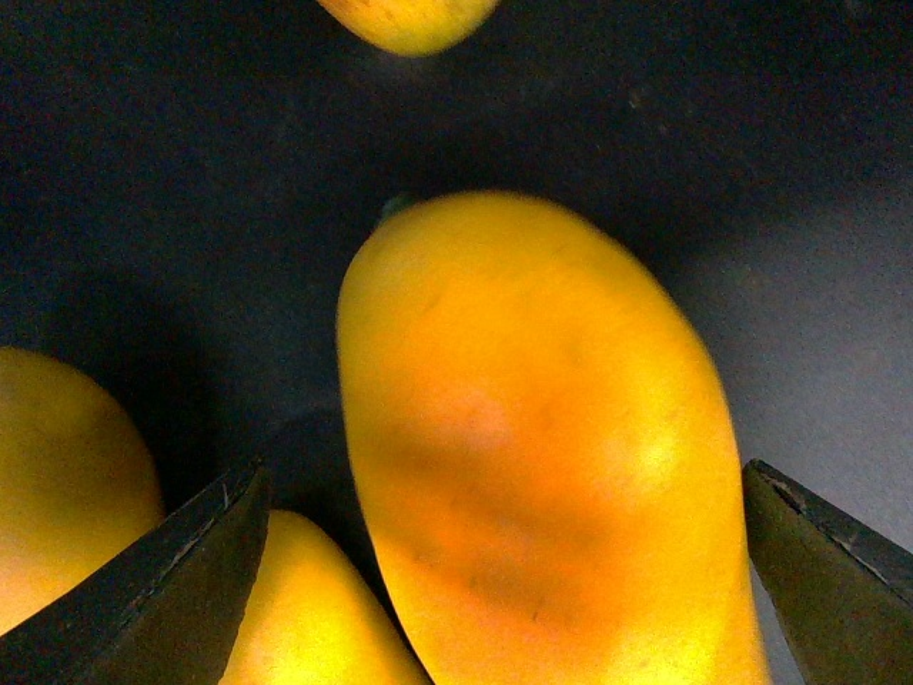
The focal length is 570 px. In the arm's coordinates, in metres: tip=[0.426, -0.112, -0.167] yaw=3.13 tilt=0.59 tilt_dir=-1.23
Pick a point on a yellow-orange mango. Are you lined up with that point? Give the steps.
Yellow-orange mango: pixel (542, 458)
Going straight down, the gripper lands at: (501, 476)
Error right in the image ≈ 0.009 m
Error up in the image ≈ 0.007 m
Image right, in the arm's axes = (cos(yaw), sin(yaw)) = (cos(3.13), sin(3.13)) = (-1.000, 0.012)
Image up, in the arm's axes = (-sin(yaw), cos(yaw)) = (-0.012, -1.000)
Move = error right × image right + error up × image up = 0.009 × (-1.000, 0.012) + 0.007 × (-0.012, -1.000) = (-0.009, -0.007) m
New position = tip + move = (0.426, -0.112) + (-0.009, -0.007) = (0.417, -0.119) m
Distance to move = √((-0.009)² + (-0.007)²) = 0.011 m
Lined up (within 0.02 m)? 0.011 < 0.02, so yes
